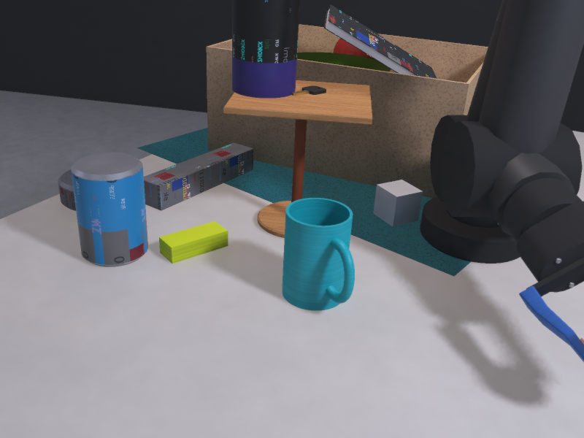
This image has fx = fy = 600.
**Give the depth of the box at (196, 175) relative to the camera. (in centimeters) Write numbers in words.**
Eighty-three centimetres.

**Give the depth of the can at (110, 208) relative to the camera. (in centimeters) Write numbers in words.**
Sixty-three centimetres.

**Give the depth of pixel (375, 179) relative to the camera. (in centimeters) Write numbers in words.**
Ninety centimetres.

